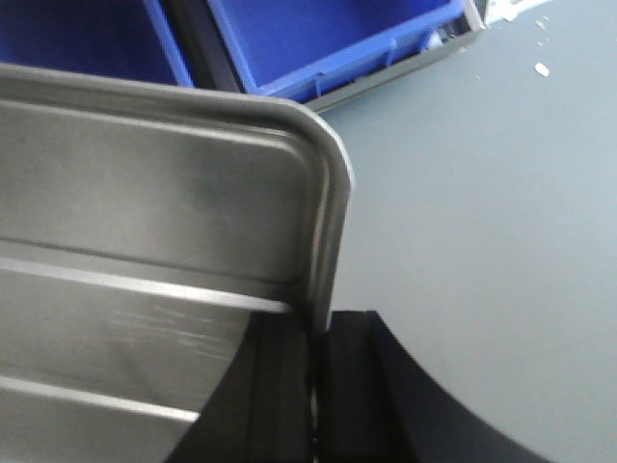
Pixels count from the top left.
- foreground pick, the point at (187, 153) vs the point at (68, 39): the point at (187, 153)
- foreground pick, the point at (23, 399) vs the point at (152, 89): the point at (152, 89)
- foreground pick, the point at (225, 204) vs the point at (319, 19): the point at (225, 204)
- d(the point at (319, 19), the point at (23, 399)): 0.838 m
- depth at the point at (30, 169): 0.122 m
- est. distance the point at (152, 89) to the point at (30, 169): 0.044 m
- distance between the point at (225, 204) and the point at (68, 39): 0.872 m
